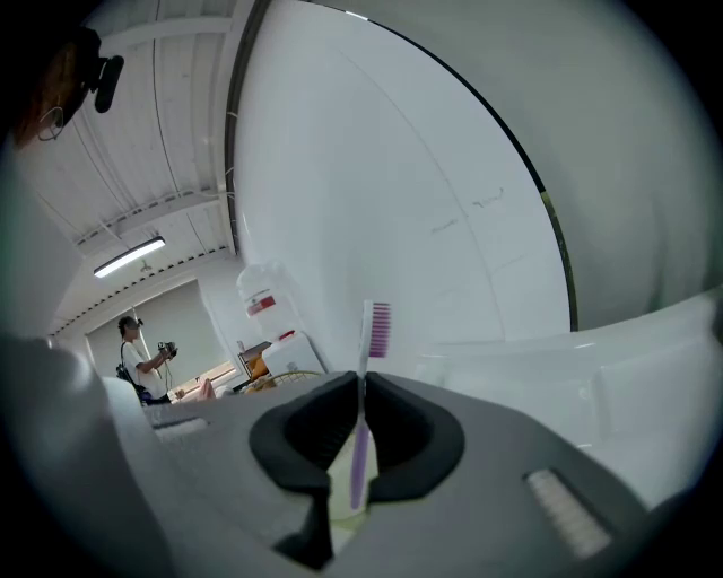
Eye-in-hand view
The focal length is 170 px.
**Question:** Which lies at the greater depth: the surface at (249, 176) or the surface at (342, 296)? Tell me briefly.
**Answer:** It's the surface at (249, 176).

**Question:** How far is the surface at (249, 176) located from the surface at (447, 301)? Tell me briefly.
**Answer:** Around 1403 millimeters, point to point.

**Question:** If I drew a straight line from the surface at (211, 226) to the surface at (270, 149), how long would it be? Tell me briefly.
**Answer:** About 2802 millimeters.

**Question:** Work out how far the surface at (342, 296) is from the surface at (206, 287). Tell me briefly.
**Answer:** About 3960 millimeters apart.

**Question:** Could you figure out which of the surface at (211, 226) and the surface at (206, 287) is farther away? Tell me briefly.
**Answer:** That would be the surface at (206, 287).

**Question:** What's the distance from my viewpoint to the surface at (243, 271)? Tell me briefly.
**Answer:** Depth: 891 millimeters.

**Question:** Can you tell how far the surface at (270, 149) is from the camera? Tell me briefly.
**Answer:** Roughly 550 millimeters from the viewpoint.

